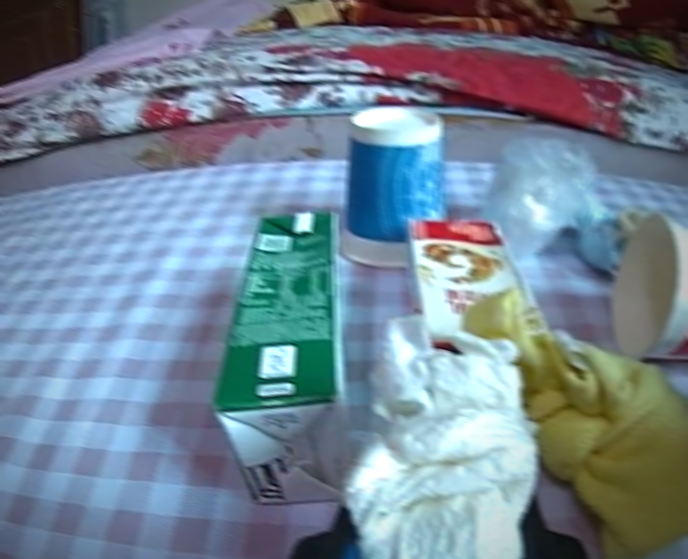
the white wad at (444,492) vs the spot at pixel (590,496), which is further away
The spot at pixel (590,496).

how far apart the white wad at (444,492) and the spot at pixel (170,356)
187 mm.

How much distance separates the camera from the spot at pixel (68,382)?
225 mm.

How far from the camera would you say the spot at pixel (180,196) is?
408 mm.

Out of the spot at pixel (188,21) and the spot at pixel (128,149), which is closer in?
The spot at pixel (128,149).

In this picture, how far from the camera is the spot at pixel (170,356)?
236 mm.

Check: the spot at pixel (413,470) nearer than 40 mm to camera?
No.

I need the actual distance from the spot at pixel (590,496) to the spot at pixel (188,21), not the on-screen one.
1668 mm.

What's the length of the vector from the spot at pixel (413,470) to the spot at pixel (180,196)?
374 mm.

